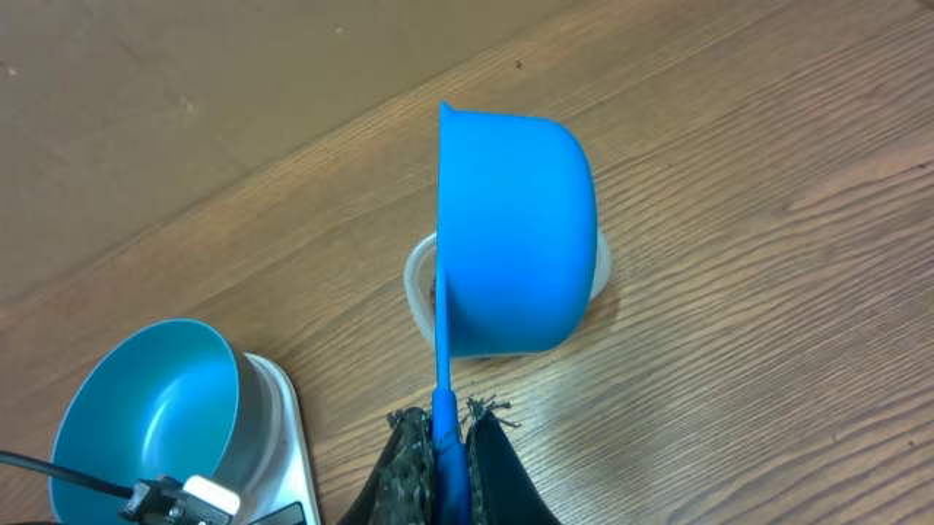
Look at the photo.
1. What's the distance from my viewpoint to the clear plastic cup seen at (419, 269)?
40.3 cm.
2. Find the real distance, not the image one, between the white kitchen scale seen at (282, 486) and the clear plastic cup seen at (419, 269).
21.4 cm.
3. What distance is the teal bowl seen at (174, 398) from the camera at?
43.7 cm.
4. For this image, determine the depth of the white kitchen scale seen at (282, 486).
39.2 cm.
